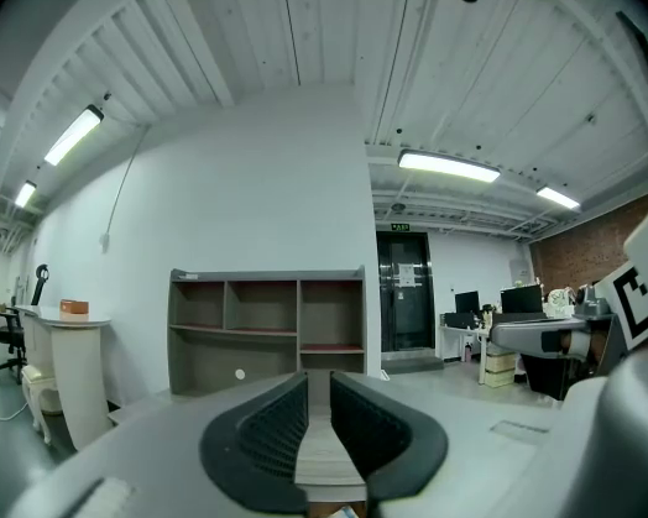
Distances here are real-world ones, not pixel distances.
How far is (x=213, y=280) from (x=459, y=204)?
138.02 inches

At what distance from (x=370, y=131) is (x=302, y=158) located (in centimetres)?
125.9

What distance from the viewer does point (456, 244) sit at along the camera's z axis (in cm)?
362.6

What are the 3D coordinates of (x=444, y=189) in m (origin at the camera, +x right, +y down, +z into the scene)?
(1.879, -1.118, 2.605)

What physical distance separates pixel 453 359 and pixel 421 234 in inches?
105.77

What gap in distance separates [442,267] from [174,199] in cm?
424.8

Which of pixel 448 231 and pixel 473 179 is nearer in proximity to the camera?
pixel 473 179

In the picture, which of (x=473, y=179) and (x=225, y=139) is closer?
(x=225, y=139)

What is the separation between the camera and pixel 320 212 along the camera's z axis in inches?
36.17

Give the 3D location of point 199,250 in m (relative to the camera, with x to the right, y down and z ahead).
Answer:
(-0.658, -0.058, 0.880)

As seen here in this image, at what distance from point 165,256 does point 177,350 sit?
54.6cm

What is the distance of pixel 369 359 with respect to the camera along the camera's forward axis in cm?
73.2

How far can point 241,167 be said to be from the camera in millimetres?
1011

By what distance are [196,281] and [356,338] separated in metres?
0.75

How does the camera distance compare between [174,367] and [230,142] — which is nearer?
[174,367]

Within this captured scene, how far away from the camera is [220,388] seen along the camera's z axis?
68.9 cm

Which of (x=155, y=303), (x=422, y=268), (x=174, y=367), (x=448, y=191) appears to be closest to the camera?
(x=174, y=367)

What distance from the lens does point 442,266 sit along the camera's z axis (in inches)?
138.27

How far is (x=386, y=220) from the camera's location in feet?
11.04

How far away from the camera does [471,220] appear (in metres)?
3.40

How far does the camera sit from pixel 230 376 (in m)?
0.71

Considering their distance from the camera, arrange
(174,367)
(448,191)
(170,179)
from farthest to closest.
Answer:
(448,191)
(170,179)
(174,367)

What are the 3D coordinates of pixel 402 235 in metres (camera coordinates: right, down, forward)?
(1.648, -0.514, 3.789)
